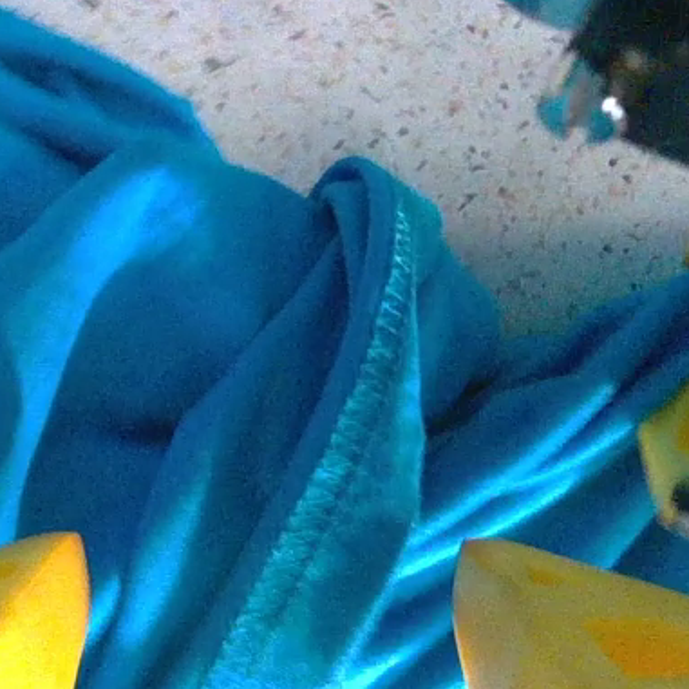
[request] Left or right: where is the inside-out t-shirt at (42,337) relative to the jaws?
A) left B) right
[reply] A
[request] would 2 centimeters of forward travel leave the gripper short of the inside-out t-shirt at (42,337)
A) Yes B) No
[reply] A
